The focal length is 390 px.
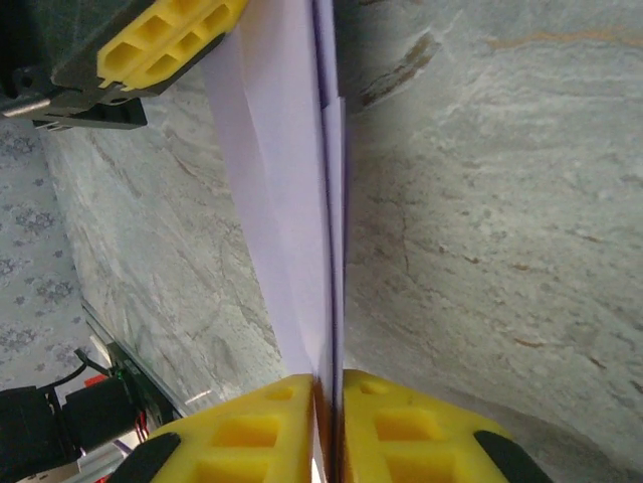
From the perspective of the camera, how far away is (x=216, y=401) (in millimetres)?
249

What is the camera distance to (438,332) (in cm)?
10.1

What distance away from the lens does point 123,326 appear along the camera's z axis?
0.429 metres

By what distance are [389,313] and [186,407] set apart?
10.27 inches

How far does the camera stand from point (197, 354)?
10.08 inches

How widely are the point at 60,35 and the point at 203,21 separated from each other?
41mm

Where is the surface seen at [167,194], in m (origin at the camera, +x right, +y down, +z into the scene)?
(-0.090, -0.027, 0.227)

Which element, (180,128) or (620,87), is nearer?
(620,87)

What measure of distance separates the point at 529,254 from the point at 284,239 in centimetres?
7.9

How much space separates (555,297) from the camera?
77 mm

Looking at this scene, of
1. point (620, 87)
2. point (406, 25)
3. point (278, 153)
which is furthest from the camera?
point (278, 153)

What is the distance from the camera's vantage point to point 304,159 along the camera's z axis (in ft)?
0.363

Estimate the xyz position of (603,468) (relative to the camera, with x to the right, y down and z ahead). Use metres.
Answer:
(0.056, 0.045, 0.078)

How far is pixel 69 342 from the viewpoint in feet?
2.120

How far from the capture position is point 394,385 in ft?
0.267

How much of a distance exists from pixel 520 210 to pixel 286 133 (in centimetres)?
6.9

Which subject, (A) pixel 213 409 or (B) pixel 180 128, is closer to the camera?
(A) pixel 213 409

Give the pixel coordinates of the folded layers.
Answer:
[292, 201]
